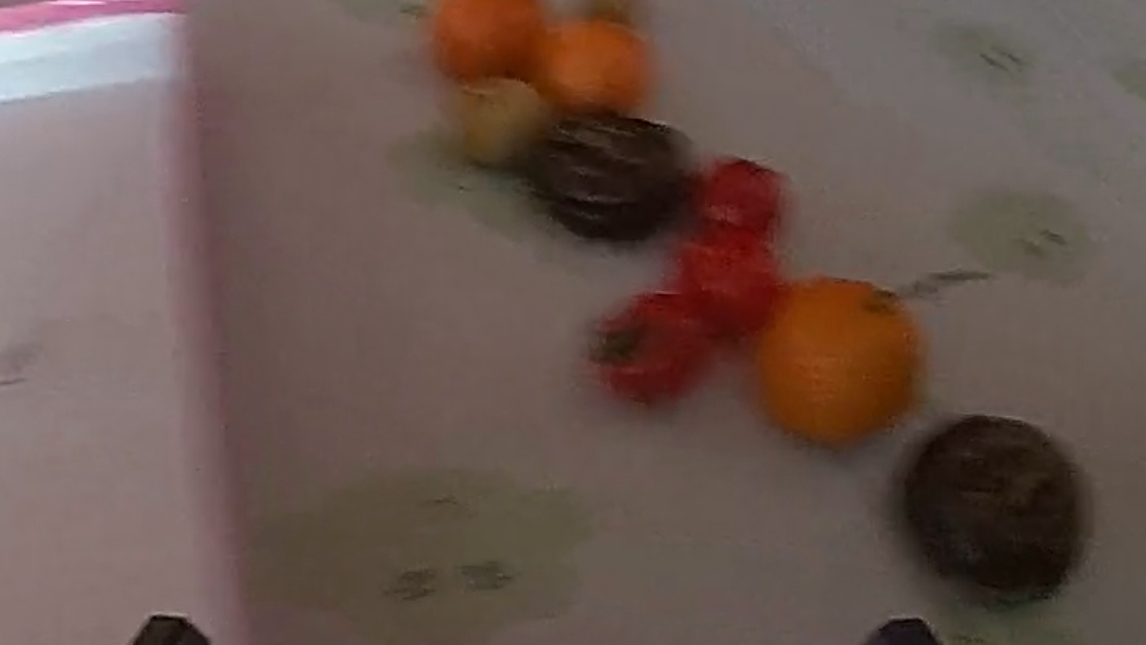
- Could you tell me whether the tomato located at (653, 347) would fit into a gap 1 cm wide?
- No.
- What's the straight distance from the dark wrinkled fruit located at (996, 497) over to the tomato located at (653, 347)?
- 8.8 cm.
